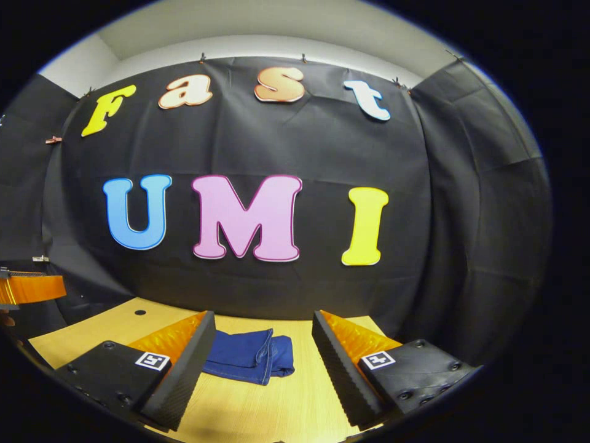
The range from the camera to the jeans @ [247, 356] is 438 mm.
Taking depth into account, the spot at pixel [393, 183] and the jeans @ [247, 356] are 838 mm apart.
A string stretched from the spot at pixel [285, 242] to the spot at pixel [192, 217] would measure 339 mm.
Between the spot at pixel [239, 357] and the spot at pixel [192, 217], the one more in the foreground is the spot at pixel [239, 357].
A straight line from the spot at pixel [128, 266] to the spot at pixel [415, 299] would be 1305 mm long.
The distance separating the spot at pixel [239, 357] and the spot at pixel [184, 147] is roughly 817 mm.
From the lens, the spot at pixel [128, 266] is about 597 mm away.
